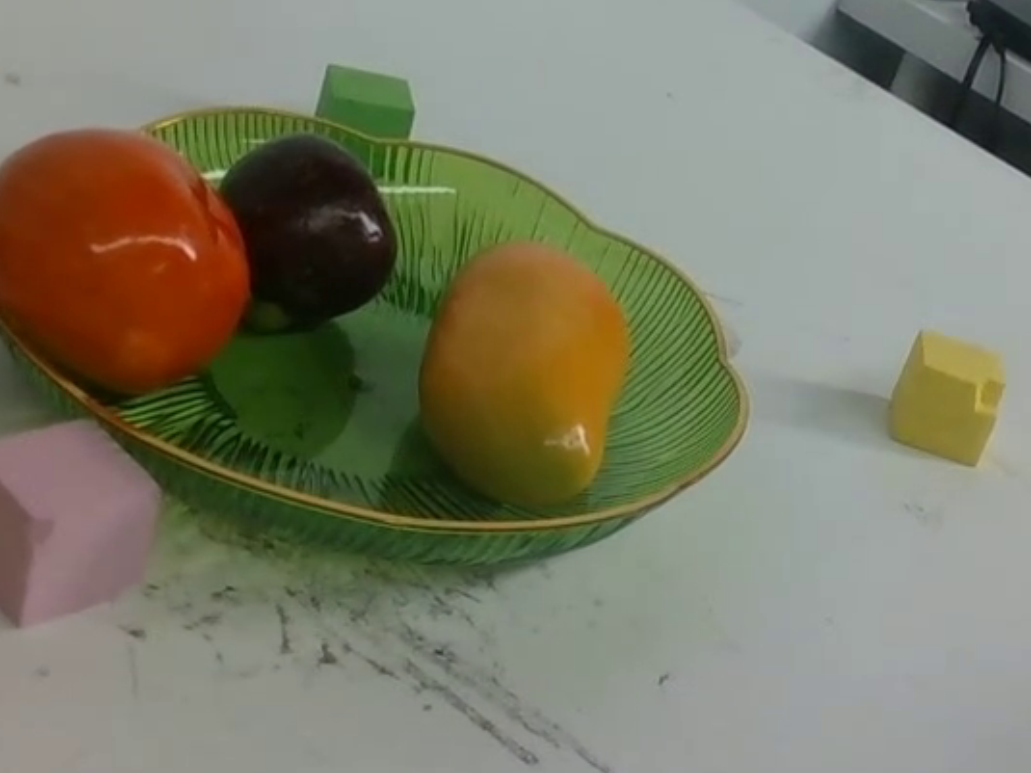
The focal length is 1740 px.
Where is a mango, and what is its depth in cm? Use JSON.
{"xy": [525, 359], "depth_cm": 50.9}
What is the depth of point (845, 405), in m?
0.694
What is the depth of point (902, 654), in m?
0.561
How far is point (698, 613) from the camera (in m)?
0.540
